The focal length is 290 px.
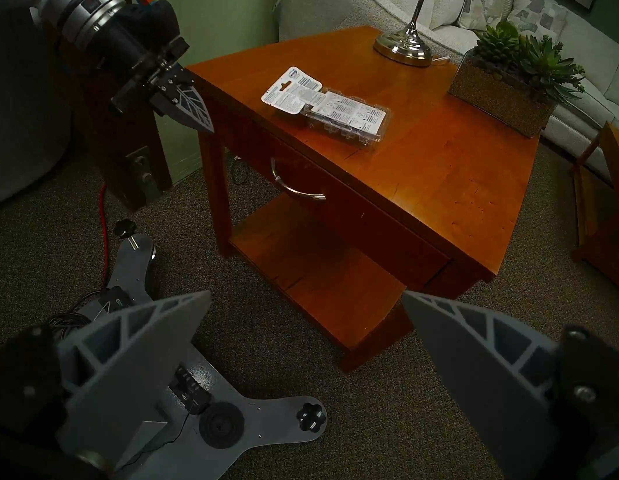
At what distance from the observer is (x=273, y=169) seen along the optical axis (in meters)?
0.435

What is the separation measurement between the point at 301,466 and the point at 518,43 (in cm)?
103.6

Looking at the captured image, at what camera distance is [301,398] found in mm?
650

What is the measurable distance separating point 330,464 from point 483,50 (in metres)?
0.983

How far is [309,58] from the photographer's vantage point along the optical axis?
1.744ft

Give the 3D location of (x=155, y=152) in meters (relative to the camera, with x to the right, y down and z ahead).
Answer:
(-0.517, -0.290, 0.886)

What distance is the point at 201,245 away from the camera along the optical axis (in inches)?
37.04

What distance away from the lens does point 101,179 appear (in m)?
1.020

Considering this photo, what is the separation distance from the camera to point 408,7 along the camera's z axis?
85.9 centimetres

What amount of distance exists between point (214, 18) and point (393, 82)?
2.099ft

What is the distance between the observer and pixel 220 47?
2.789ft

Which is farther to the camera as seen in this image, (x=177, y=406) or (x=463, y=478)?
(x=463, y=478)

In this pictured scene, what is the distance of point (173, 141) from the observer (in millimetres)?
947

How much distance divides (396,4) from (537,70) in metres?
0.657

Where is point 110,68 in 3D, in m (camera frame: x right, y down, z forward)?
(-0.213, -0.180, 0.254)

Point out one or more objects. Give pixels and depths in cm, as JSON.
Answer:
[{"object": "table", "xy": [307, 295], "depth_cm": 78.2}, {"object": "handle", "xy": [292, 191], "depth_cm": 42.9}]

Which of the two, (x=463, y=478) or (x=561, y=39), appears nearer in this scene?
(x=463, y=478)

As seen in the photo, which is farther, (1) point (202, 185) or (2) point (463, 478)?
(1) point (202, 185)
